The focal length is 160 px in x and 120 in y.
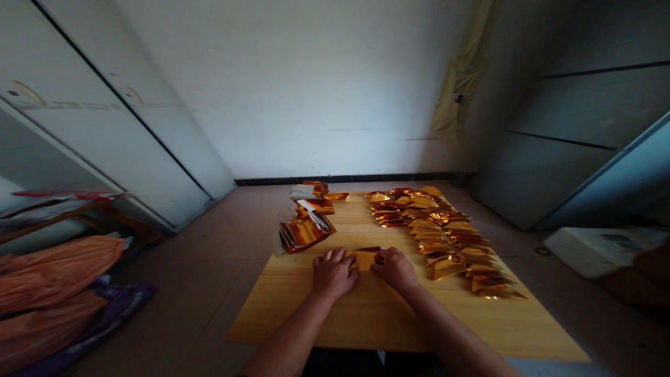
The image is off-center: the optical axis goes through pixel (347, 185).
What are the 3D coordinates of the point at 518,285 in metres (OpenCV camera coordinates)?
(0.372, 0.288, 0.359)

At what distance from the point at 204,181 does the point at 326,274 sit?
5.657 ft

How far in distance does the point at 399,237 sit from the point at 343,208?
0.249m

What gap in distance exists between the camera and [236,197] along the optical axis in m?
1.833

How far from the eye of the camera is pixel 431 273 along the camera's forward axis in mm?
391

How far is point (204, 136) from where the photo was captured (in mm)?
1434

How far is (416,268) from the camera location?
0.404 meters

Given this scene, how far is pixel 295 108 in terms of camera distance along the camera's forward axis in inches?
54.09

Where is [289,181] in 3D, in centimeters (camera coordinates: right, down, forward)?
(-70.4, -7.5, 199.0)

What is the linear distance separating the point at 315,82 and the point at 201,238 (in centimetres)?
187.2

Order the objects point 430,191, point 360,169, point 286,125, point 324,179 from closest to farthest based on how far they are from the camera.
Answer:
point 430,191 → point 286,125 → point 360,169 → point 324,179

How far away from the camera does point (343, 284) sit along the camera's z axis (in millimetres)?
346

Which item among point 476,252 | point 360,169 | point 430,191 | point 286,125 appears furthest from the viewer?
point 360,169

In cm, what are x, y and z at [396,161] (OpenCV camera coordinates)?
(47.4, -32.5, 162.2)

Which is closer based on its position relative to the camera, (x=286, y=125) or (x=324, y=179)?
(x=286, y=125)

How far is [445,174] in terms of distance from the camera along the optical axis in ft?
5.731

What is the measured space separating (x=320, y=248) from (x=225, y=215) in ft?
5.074

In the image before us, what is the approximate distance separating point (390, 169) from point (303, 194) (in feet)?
4.176

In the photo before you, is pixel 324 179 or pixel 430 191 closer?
pixel 430 191

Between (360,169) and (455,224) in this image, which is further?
(360,169)

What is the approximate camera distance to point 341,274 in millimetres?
361

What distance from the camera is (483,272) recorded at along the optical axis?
0.380 meters

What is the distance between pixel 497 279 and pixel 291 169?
5.545 ft
